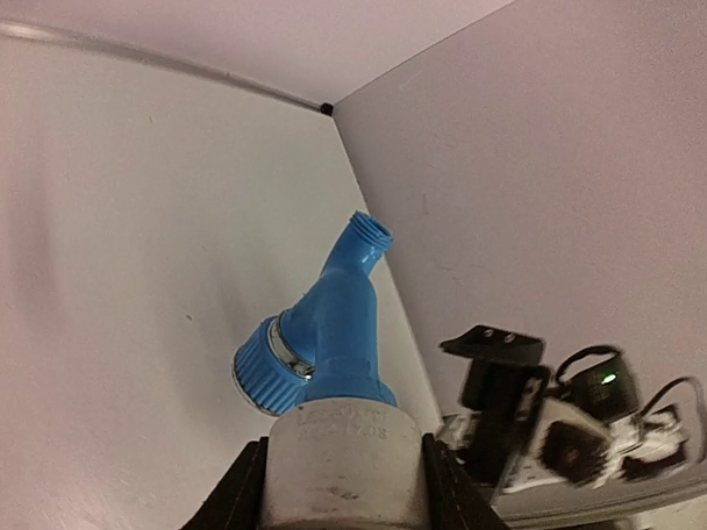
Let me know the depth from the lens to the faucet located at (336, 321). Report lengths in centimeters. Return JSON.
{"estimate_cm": 11.8}
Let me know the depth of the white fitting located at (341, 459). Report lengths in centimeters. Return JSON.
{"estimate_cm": 7.2}
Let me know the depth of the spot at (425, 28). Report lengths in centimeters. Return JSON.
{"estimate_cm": 68.0}
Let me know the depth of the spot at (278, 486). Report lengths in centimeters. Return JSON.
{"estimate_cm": 7.1}
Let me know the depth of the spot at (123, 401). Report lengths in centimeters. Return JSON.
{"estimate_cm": 30.8}
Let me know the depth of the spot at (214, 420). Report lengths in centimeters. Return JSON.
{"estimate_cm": 38.0}
